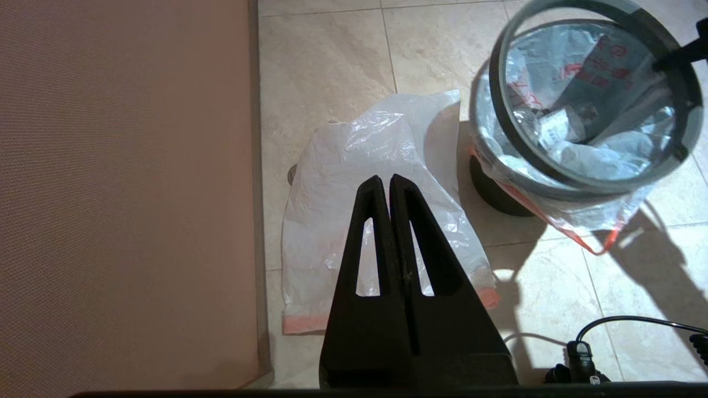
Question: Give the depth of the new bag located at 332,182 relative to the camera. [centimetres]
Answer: 54.7 centimetres.

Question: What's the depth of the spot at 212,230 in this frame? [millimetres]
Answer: 421 millimetres.

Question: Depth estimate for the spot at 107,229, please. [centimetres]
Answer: 24.8 centimetres.

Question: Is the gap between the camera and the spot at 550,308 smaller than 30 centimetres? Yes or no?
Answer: No.

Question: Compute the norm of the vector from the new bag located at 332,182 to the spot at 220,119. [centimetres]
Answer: 18.0 centimetres.

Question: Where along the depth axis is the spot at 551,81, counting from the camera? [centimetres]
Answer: 52.1 centimetres.

